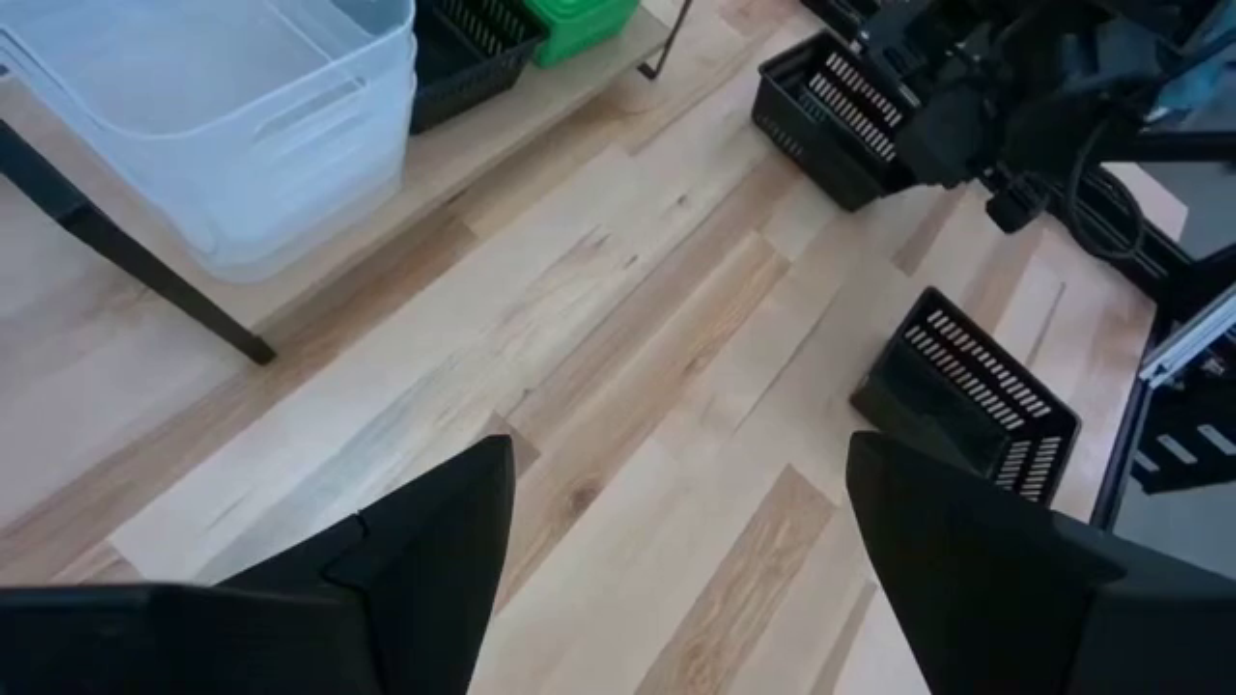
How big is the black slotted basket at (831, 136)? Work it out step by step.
Actual size ~ 15.9 cm
Edges: (774, 58), (909, 186)
Apparent size = sqrt((909 - 774)**2 + (186 - 58)**2) = 186 px
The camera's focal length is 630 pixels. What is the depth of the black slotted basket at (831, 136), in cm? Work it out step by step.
Distance from the camera = focal length * actual size / apparent size = 630 * 15.9 / 186 = 53.9 cm
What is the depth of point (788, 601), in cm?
40.6
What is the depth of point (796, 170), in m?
0.567
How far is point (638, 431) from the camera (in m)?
0.420
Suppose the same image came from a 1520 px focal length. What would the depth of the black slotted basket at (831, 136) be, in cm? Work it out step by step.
Distance from the camera = focal length * actual size / apparent size = 1520 * 15.9 / 186 = 129.9 cm
